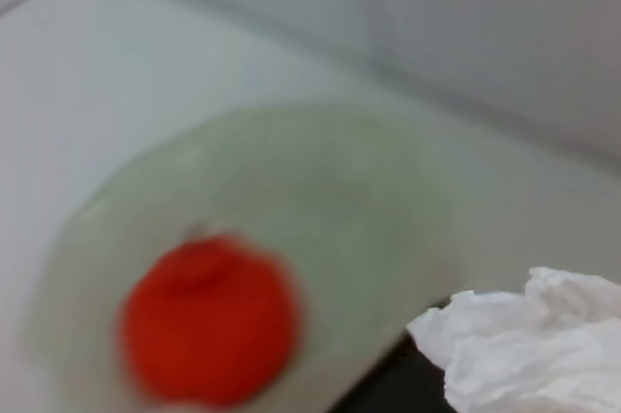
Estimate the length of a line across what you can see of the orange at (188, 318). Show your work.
Actual span ≈ 8.5 cm
Edge pixels: (123, 309), (296, 333)
Apparent span = sqrt((296 - 123)^2 + (333 - 309)^2) = 175 px
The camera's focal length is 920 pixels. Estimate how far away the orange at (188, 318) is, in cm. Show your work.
Distance from the camera = focal length * actual span / apparent span = 920 * 8.5 / 175 = 44.7 cm
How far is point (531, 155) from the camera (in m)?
0.560
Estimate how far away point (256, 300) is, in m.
0.445
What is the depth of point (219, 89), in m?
0.682
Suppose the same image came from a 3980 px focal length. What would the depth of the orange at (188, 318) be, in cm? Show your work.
Distance from the camera = focal length * actual span / apparent span = 3980 * 8.5 / 175 = 193.3 cm
